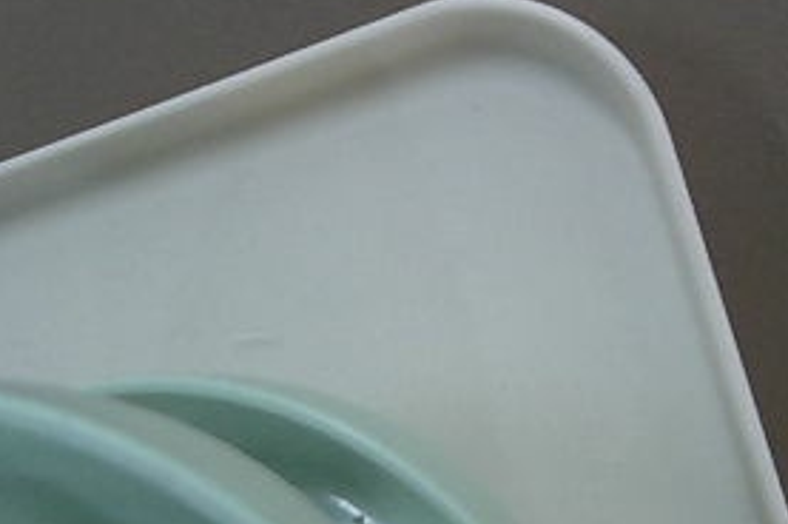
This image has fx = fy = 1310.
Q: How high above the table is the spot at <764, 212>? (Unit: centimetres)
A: roughly 0.0 cm
